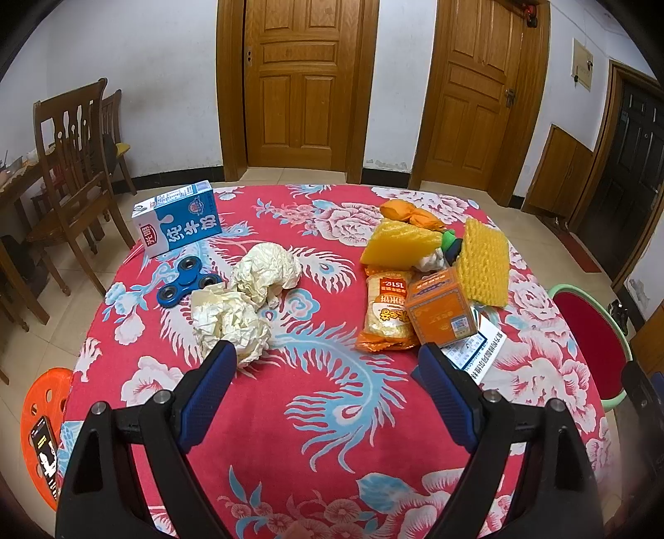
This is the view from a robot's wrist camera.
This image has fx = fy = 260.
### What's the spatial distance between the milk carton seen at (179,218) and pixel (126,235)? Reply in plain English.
Straight-line distance, the milk carton seen at (179,218) to pixel (126,235): 1.161 m.

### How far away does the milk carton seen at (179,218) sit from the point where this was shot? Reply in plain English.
The camera depth at the milk carton seen at (179,218) is 0.263 m.

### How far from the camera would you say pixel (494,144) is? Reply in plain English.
Along the camera's viewing axis, pixel (494,144) is 1.630 m out.

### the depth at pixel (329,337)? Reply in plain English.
The range from the camera to pixel (329,337) is 0.209 m.

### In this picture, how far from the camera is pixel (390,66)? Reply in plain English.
The camera depth at pixel (390,66) is 1.132 m.

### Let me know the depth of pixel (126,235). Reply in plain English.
From the lens, pixel (126,235) is about 1.014 m away.

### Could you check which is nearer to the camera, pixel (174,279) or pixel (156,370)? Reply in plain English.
Comparing how far pixel (174,279) and pixel (156,370) are from the camera, the nearer is pixel (156,370).

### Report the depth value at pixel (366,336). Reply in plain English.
Pixel (366,336) sits 0.195 m from the camera.

